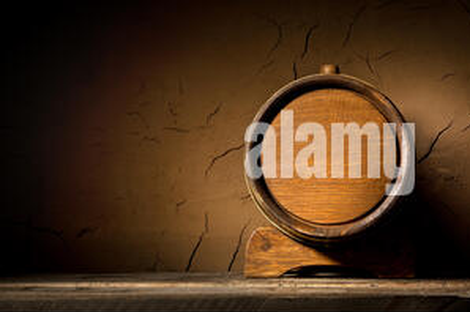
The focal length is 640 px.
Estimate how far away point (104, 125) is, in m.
1.033
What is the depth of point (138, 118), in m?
1.034
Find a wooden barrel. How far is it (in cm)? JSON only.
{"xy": [328, 194], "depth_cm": 79.9}
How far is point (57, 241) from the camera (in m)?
1.020
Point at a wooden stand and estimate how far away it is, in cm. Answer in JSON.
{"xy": [325, 260], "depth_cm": 80.7}
